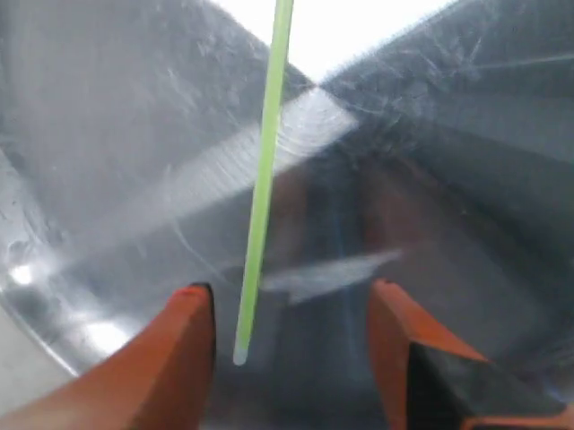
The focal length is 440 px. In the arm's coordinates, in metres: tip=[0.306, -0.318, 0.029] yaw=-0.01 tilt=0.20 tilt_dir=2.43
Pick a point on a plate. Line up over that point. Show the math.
Plate: pixel (448, 135)
Spot straight below the gripper: (304, 266)
Offset right in the image: about 0.044 m
Offset up in the image: about 0.044 m
Image right, in the arm's axes = (cos(yaw), sin(yaw)) = (cos(-0.01), sin(-0.01)) = (1.000, -0.010)
Image up, in the arm's axes = (-sin(yaw), cos(yaw)) = (0.010, 1.000)
Move = offset right * image right + offset up * image up = 0.044 * (1.000, -0.010) + 0.044 * (0.010, 1.000) = (0.044, 0.044) m
Goal = tip + move = (0.306, -0.318) + (0.044, 0.044) = (0.350, -0.274) m
Distance to move = sqrt(0.044^2 + 0.044^2) = 0.062 m
Already lined up (within 0.02 m)? 0.062 >= 0.02, so no
